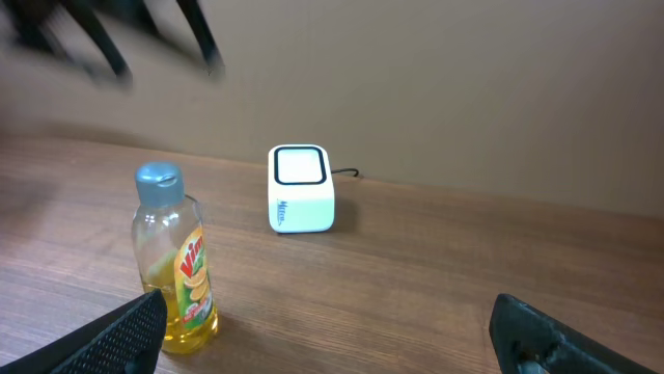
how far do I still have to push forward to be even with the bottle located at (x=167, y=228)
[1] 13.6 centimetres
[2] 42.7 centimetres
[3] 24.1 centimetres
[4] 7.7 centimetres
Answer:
1
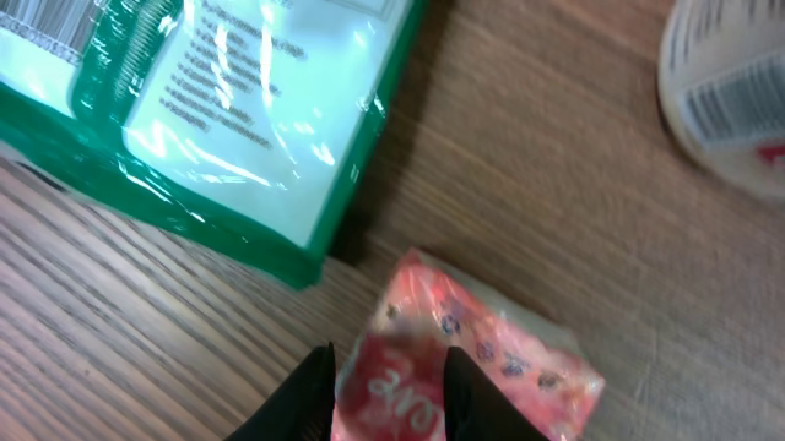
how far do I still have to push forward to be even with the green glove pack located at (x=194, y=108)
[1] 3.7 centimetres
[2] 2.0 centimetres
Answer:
1
